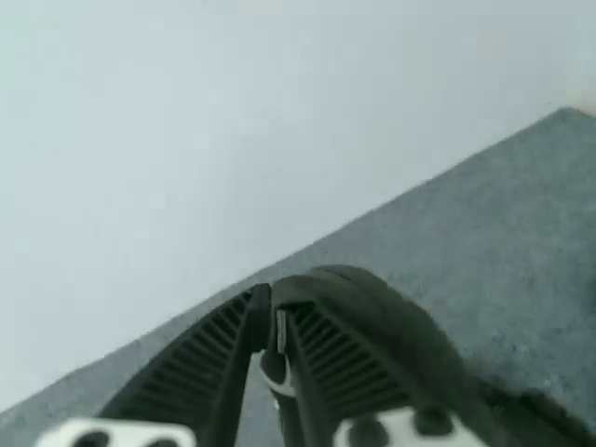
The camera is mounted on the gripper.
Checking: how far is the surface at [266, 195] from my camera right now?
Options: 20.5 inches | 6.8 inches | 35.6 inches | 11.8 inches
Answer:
20.5 inches
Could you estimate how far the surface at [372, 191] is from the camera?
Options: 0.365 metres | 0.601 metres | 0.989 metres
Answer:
0.601 metres
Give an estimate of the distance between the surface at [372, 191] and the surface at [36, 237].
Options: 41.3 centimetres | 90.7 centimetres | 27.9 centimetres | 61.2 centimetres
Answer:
41.3 centimetres
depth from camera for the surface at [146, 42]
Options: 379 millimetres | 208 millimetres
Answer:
379 millimetres
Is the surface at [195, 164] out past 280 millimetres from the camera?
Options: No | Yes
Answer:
Yes
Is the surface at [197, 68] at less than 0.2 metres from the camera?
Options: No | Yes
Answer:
No
